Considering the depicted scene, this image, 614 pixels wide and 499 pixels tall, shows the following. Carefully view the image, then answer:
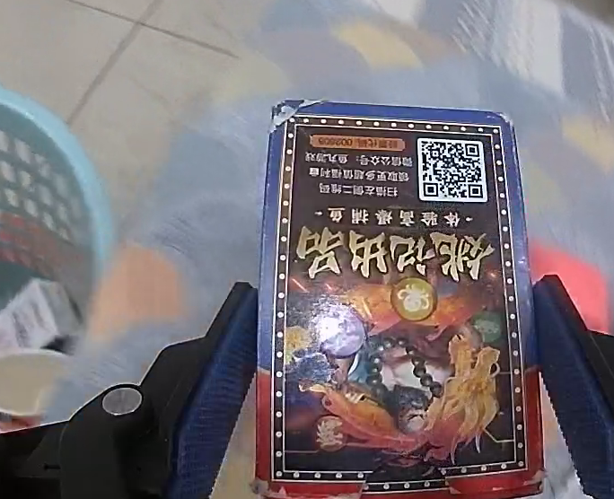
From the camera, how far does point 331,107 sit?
0.124 m

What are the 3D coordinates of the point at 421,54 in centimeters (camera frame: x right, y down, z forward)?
(7.1, -12.3, 32.9)

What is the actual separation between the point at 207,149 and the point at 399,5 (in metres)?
0.199

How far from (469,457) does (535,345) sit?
2.7 cm

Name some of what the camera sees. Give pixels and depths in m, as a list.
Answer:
- paper cup (16,381): 0.367 m
- small white carton (28,323): 0.401 m
- printed cardboard packet (396,305): 0.112 m

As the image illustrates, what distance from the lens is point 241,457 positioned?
192mm

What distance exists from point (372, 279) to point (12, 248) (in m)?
0.418

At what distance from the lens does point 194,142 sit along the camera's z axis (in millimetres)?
257

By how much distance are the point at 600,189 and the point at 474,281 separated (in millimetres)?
247

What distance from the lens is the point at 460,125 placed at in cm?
12.3

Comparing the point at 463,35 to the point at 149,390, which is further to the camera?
the point at 463,35

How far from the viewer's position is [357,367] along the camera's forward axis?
0.109 meters

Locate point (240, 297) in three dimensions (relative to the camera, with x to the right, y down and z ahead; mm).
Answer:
(-14, 10, 114)

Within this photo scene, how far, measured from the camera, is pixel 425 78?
1.037ft

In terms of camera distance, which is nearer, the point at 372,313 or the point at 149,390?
the point at 149,390

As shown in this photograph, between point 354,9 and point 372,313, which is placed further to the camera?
point 354,9

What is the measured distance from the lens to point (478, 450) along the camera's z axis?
4.08 inches

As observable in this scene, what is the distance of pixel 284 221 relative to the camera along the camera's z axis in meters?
0.117
